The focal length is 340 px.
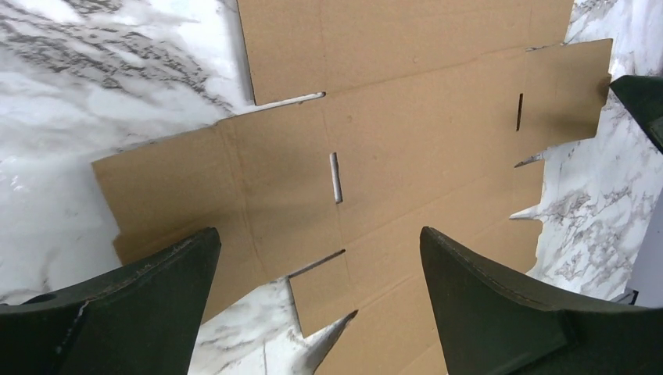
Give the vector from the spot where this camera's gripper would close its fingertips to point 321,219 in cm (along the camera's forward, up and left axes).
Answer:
(4.3, 0.3, 0.0)

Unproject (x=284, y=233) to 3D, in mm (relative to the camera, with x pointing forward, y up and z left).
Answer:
(181, -23, 27)

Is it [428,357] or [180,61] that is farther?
[428,357]

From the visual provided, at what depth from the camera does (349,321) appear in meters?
0.229

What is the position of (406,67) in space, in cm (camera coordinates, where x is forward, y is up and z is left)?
(19.5, 7.2, -4.2)

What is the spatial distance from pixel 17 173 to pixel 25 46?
4.2 cm

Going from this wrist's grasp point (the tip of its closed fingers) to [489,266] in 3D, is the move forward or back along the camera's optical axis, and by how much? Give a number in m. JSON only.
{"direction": "back", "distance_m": 0.050}

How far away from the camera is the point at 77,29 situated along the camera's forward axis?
11.4 cm

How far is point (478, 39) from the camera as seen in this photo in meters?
0.222

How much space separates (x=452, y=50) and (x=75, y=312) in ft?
0.729

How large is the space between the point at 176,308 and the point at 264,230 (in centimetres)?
7.0

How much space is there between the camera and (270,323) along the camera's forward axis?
0.194 meters

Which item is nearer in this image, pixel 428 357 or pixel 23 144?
pixel 23 144

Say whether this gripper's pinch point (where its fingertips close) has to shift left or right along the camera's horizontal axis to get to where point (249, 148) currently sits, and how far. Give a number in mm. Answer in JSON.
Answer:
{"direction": "left", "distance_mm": 32}

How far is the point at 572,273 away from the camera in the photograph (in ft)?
1.471

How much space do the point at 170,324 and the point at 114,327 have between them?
28mm

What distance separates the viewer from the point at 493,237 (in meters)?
0.303

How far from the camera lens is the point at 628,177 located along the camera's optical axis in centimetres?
46.4

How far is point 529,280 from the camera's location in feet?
0.288

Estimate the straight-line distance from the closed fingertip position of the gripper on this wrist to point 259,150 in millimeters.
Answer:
49

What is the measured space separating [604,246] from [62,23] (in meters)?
0.630

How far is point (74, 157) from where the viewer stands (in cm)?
12.3

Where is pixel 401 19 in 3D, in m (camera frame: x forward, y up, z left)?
(0.184, 0.094, -0.036)

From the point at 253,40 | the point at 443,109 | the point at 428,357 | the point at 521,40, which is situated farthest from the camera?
the point at 428,357

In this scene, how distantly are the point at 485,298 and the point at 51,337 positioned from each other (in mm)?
93

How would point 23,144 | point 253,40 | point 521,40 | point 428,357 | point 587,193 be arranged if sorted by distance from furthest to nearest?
1. point 587,193
2. point 428,357
3. point 521,40
4. point 253,40
5. point 23,144

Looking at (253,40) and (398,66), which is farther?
(398,66)
